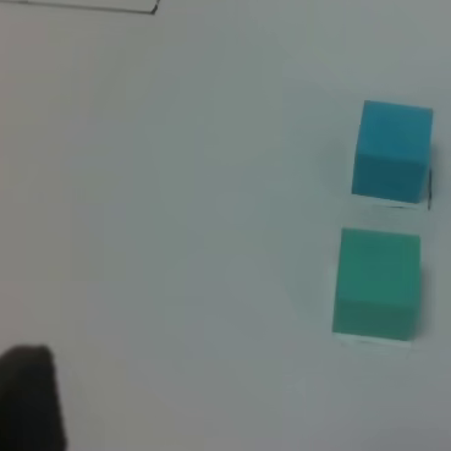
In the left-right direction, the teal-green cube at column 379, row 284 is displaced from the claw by 50 millimeters to the right.
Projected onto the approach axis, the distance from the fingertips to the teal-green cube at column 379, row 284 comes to 213 millimeters.
